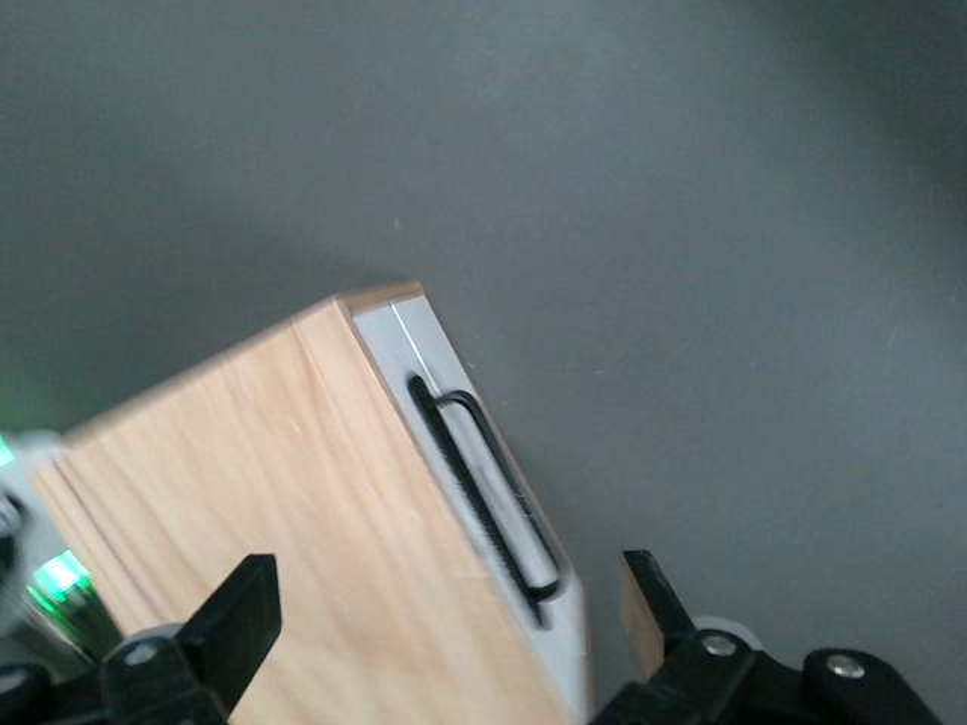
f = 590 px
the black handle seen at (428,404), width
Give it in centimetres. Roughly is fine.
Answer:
Roughly 4 centimetres
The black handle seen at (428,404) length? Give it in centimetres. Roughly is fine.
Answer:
Roughly 17 centimetres
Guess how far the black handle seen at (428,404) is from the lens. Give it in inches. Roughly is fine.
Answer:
Roughly 16 inches
